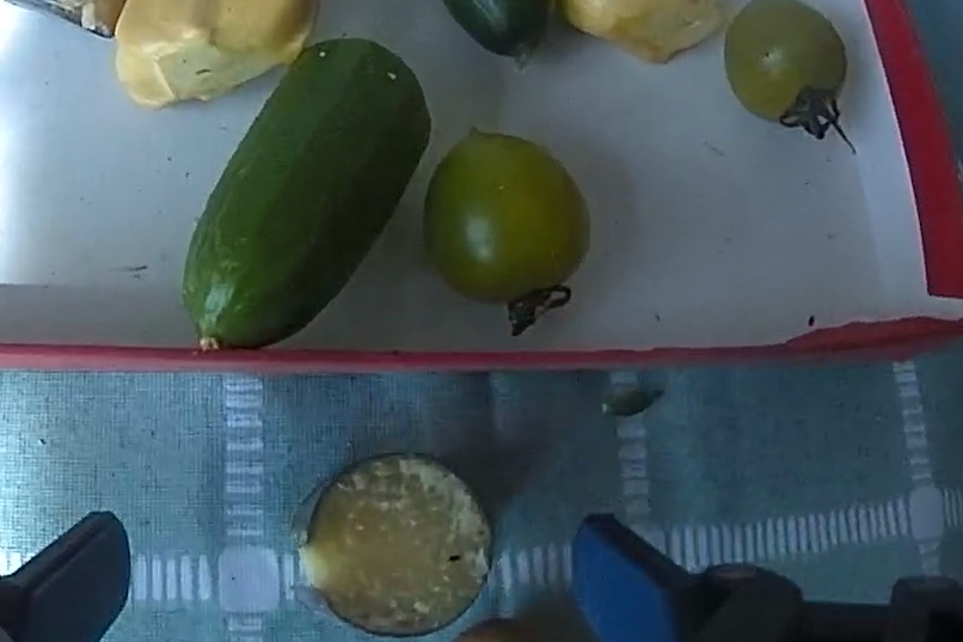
is the cucumber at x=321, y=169 narrow enough for a gripper opening of 0.068 m? Reply YES or NO.
Answer:
YES.
Check this for me: is the green tomato at x=507, y=222 wider than 0.018 m? Reply YES or NO.
Answer:
YES.
hey, in this photo is the green tomato at x=507, y=222 on the left or right side of the cucumber?
Answer:
Right.
